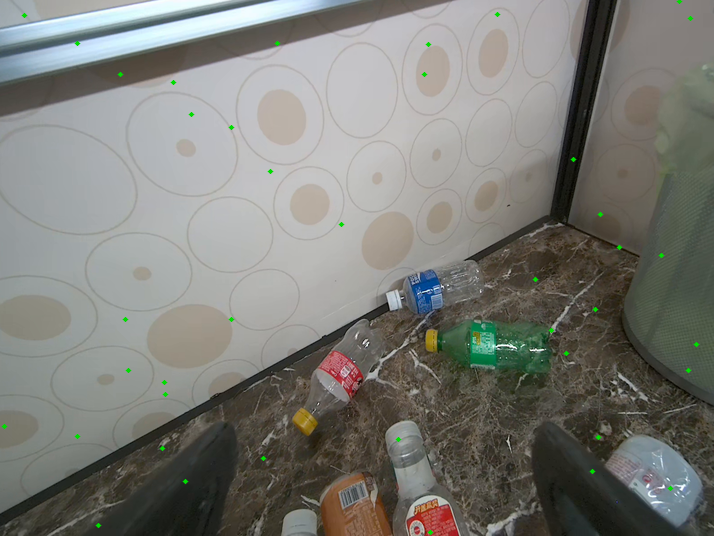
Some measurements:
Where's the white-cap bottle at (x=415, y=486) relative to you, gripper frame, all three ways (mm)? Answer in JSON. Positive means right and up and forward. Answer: {"right_mm": 33, "up_mm": -222, "forward_mm": 109}
